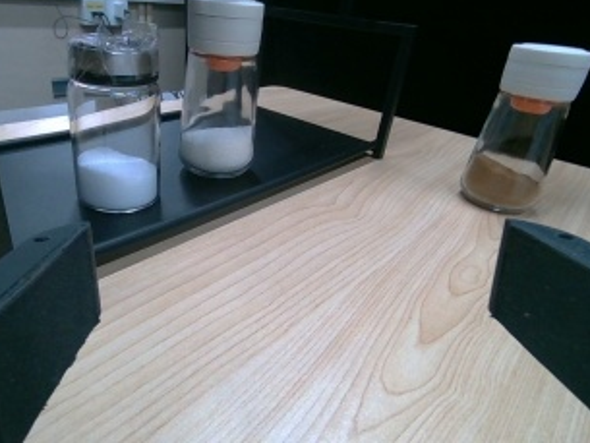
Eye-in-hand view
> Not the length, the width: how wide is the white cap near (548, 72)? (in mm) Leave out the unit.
38
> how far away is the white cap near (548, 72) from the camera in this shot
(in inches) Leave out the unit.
12.8
